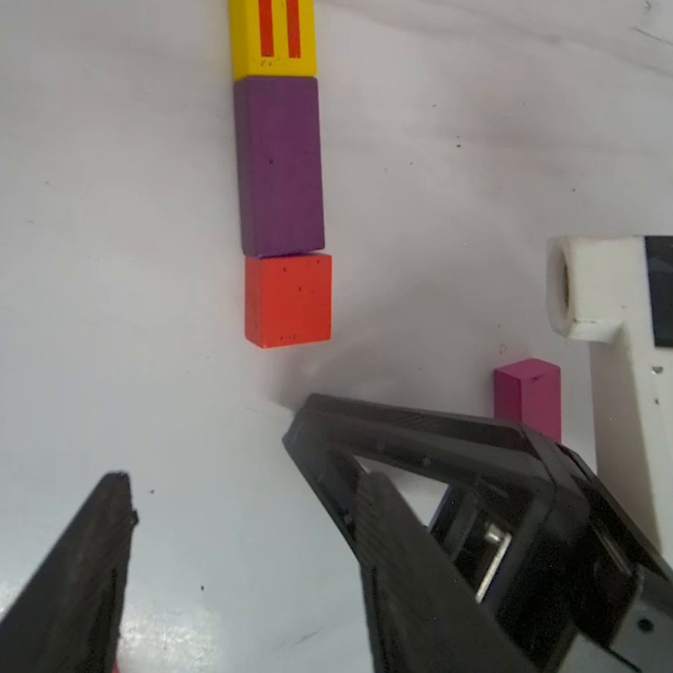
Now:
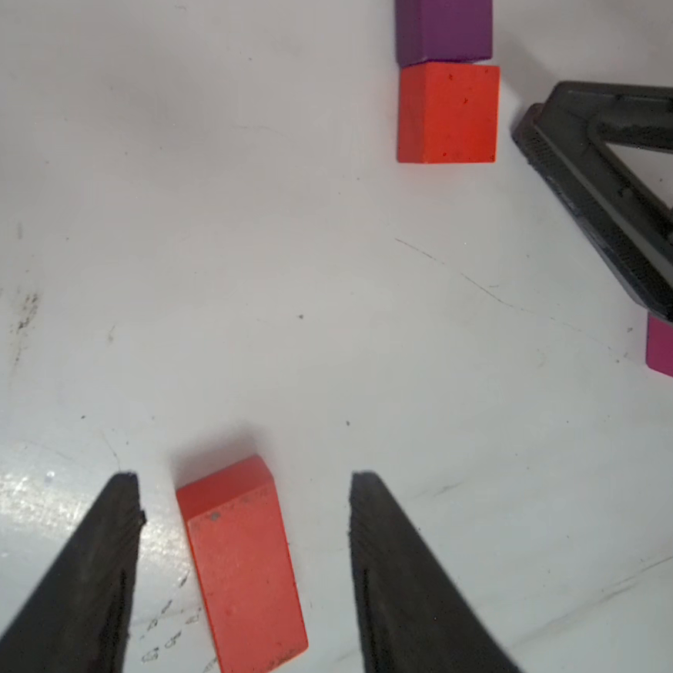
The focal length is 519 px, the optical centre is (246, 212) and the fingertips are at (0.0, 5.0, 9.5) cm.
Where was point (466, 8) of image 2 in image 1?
[297, 209]
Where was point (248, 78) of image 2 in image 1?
[98, 277]
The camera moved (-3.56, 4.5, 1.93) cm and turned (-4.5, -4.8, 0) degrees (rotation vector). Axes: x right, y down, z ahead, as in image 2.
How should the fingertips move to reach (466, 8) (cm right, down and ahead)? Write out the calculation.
Match in image 1: (297, 209)
Lens distortion: small, but non-square pixels can throw off triangulation
Estimated depth ≈ 16.4 cm
Right of the camera ≈ 7.0 cm
Down from the camera ≈ -6.1 cm
Offset = (right, down, depth) - fingertips = (7.0, -6.1, 16.4) - (0.0, 5.0, 9.5) = (7.0, -11.1, 6.9) cm
Between the fingers? no
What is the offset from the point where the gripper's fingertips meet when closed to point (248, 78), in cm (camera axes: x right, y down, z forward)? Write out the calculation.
Match in image 1: (98, 277)
Lens distortion: small, but non-square pixels can throw off triangulation
Estimated depth ≈ 15.8 cm
Right of the camera ≈ 0.0 cm
Down from the camera ≈ -3.8 cm
Offset = (right, down, depth) - fingertips = (0.0, -3.8, 15.8) - (0.0, 5.0, 9.5) = (0.0, -8.8, 6.3) cm
Between the fingers? no
